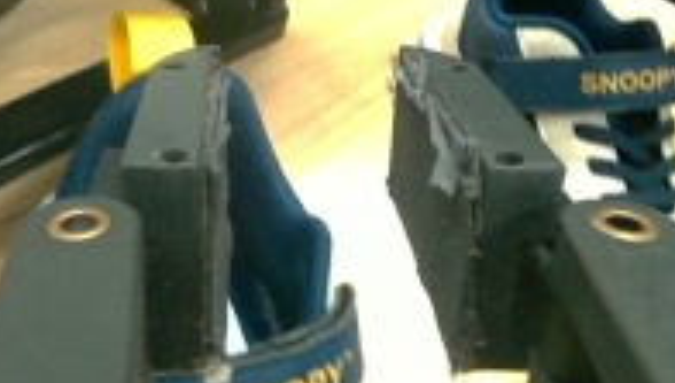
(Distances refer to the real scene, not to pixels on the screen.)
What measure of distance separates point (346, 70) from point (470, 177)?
31.3 centimetres

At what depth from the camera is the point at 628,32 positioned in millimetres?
318

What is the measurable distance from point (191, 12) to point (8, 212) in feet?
0.522

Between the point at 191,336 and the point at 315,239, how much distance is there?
0.107 metres

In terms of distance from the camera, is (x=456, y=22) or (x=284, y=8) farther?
(x=284, y=8)

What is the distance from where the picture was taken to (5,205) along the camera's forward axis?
27.7 centimetres

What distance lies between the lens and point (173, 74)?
0.100 meters

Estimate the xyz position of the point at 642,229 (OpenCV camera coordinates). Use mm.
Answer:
(30, 4, 79)

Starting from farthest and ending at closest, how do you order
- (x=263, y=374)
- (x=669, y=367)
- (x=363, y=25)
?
(x=363, y=25) > (x=263, y=374) > (x=669, y=367)

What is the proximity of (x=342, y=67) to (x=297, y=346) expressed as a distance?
252 mm

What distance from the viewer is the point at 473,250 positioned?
0.087 metres

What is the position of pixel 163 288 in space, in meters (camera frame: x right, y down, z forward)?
(-0.020, 0.011, 0.083)

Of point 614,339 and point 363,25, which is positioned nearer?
point 614,339

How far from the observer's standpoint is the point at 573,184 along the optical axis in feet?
0.950

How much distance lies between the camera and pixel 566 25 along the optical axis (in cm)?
29.0

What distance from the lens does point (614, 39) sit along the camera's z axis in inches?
12.69

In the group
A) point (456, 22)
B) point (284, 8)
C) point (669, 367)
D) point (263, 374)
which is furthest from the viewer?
point (284, 8)

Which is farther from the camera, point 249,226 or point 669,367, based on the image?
point 249,226

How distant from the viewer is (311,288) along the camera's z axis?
18.0cm

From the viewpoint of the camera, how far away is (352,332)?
7.08 inches

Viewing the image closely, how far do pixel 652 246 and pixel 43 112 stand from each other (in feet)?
0.890

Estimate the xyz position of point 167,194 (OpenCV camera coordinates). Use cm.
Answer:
(-1.8, 0.0, 7.9)
